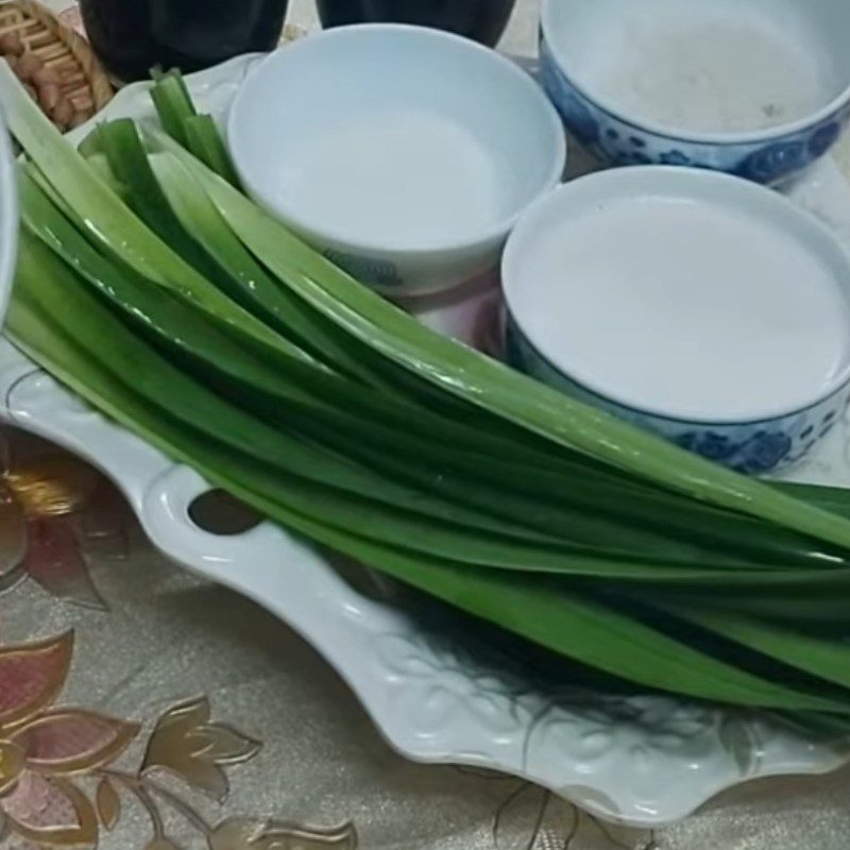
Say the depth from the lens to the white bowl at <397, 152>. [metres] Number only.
0.905

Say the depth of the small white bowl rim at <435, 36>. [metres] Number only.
0.918

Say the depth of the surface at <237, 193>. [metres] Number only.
0.856

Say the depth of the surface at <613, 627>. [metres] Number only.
0.784

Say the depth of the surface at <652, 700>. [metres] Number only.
0.806

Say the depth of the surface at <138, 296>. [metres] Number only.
0.820

